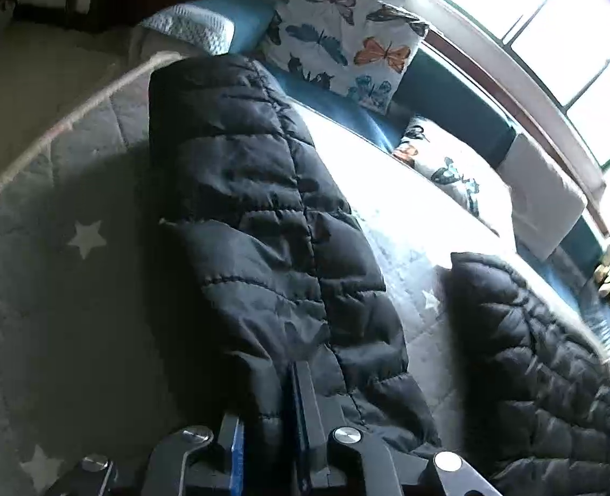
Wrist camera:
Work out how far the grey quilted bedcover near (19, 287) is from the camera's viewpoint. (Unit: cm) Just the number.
12.2
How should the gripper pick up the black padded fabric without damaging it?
Pinch a fold gently and lift slowly.
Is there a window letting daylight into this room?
Yes, there is a bright window at the upper right.
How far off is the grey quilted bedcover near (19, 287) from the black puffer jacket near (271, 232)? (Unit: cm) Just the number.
13.5
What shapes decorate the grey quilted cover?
Pale stars
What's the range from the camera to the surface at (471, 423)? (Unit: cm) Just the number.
22.8
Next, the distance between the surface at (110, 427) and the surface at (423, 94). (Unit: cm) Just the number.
164.1
